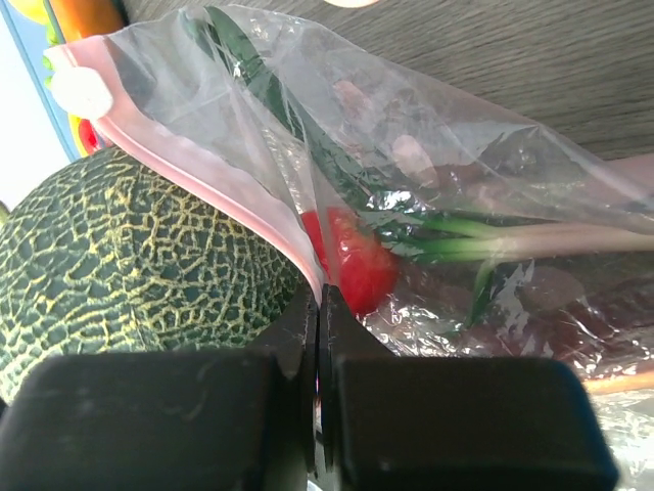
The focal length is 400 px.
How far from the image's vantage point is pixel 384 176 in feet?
0.634

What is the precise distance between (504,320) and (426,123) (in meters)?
0.096

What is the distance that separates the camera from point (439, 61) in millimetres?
179

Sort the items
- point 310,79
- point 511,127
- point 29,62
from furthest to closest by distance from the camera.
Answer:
point 29,62 → point 310,79 → point 511,127

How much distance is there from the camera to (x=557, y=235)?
0.156 metres

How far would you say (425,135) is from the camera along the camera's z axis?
0.186 m

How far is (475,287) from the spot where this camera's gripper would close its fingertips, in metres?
0.076

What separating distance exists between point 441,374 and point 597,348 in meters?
0.157

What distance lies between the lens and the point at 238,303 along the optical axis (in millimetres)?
125

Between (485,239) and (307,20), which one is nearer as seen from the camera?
(485,239)

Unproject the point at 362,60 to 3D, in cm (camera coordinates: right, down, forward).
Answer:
(1.7, -9.6, 20.7)

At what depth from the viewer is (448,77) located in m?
0.178

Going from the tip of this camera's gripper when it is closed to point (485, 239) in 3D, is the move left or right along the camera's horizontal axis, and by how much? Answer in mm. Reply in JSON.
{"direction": "right", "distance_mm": 70}

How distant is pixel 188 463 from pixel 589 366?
0.175 m

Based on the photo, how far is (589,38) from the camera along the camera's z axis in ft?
0.441

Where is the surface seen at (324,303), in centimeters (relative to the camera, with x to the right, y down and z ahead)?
(-0.1, 1.7, 12.1)

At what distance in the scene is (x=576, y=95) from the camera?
14.4 cm

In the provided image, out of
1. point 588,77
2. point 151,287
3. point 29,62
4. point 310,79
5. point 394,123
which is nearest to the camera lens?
point 151,287

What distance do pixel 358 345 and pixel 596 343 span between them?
12.1cm

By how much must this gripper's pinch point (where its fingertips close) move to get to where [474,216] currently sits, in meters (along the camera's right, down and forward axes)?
(0.066, -0.030, 0.024)

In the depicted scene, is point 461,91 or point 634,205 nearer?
point 634,205

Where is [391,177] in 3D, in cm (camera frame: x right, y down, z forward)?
(3.0, -3.2, 19.2)

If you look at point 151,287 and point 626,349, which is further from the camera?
point 626,349

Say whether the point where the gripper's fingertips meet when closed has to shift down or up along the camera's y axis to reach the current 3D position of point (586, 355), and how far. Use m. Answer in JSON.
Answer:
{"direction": "down", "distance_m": 0.026}

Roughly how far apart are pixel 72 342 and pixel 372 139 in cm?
15.0

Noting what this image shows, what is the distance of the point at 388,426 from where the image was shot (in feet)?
0.103

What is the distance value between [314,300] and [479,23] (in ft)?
0.426
